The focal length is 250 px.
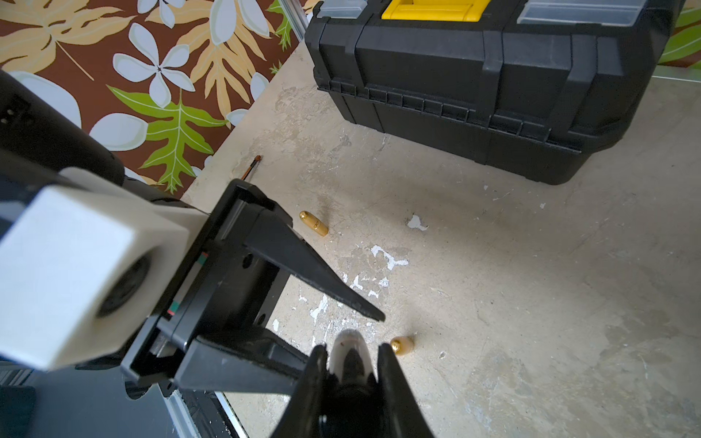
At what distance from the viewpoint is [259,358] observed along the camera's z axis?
11.6 centimetres

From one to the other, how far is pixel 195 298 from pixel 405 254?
299mm

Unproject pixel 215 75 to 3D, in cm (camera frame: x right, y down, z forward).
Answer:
(-34.5, -34.6, 63.4)

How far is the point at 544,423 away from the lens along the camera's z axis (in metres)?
0.251

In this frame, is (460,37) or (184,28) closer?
(460,37)

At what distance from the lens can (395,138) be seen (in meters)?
0.458

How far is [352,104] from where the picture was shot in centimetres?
44.2

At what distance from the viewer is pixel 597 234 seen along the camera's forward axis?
0.962 feet

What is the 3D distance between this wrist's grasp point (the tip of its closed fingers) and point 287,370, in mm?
40

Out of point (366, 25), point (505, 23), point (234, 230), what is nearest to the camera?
point (234, 230)

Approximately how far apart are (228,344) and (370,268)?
281mm

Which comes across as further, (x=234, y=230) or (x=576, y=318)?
(x=576, y=318)

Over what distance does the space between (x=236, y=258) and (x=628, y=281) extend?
0.394m

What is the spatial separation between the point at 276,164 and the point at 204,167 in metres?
0.292

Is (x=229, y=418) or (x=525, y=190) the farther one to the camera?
(x=229, y=418)

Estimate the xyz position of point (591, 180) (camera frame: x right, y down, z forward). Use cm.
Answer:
(31.4, -4.6, 31.7)

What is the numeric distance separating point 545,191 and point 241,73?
74.5cm

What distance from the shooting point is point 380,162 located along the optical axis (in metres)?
0.450

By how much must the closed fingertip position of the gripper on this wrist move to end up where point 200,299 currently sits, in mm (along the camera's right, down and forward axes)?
(-72, -15, 22)

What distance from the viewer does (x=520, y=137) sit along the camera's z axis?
0.270 m

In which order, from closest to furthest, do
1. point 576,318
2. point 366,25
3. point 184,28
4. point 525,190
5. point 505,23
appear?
point 505,23, point 576,318, point 366,25, point 525,190, point 184,28

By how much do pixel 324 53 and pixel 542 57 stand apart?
28.0 cm

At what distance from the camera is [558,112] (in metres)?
0.232

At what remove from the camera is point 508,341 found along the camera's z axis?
28.7 cm

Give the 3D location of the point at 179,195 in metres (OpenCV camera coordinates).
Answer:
(-0.470, -0.060, 0.679)

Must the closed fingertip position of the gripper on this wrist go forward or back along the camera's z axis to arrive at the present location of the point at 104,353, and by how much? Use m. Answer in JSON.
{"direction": "back", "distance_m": 0.032}

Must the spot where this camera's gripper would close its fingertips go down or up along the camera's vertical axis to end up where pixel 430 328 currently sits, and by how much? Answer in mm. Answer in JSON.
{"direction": "down", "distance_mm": 84}
